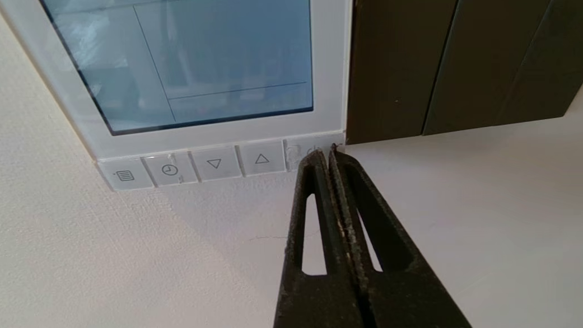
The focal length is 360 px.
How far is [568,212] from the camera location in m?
0.20

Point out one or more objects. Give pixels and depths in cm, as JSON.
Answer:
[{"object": "blank grey screen", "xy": [187, 60], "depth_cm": 10.2}]

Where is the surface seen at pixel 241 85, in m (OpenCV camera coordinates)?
(-0.015, -0.023, 0.109)

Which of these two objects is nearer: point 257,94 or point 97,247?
point 257,94

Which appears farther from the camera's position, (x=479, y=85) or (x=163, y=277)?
(x=163, y=277)

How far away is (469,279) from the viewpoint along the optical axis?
23.0cm

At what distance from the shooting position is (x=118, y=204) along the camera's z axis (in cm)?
15.7

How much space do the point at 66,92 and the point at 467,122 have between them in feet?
0.45

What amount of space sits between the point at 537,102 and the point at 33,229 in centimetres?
21.5

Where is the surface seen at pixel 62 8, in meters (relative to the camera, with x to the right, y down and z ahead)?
(-0.057, -0.039, 0.088)

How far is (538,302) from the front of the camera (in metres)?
0.26

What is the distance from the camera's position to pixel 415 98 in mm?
126

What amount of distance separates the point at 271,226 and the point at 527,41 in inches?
4.87

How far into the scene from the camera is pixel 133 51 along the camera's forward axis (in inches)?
3.87

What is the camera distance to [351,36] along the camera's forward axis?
10.7cm

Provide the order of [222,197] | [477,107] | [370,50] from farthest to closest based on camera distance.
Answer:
1. [222,197]
2. [477,107]
3. [370,50]

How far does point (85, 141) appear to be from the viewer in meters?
0.12
